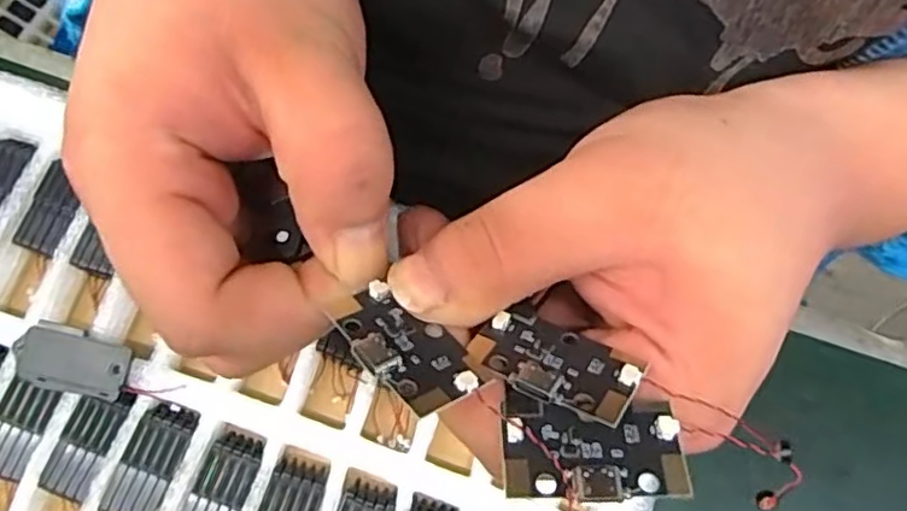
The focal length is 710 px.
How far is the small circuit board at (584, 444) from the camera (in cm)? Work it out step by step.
Endpoints: (502, 447), (686, 457)
Real span: about 3.6 cm
Span in the image = sqrt((686 - 502)^2 + (457 - 447)^2) = 184 px
Distance from the camera = focal length * real span / span in the image = 710 * 3.6 / 184 = 13.9 cm
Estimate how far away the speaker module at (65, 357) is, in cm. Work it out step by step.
Endpoints: (12, 345), (127, 379)
Real span: about 4.3 cm
Span in the image = sqrt((127 - 12)^2 + (379 - 345)^2) = 120 px
Distance from the camera = focal length * real span / span in the image = 710 * 4.3 / 120 = 25.4 cm
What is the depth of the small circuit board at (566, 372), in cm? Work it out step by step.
Endpoints: (480, 326), (627, 408)
Real span: about 3.6 cm
Span in the image = sqrt((627 - 480)^2 + (408 - 326)^2) = 168 px
Distance from the camera = focal length * real span / span in the image = 710 * 3.6 / 168 = 15.2 cm
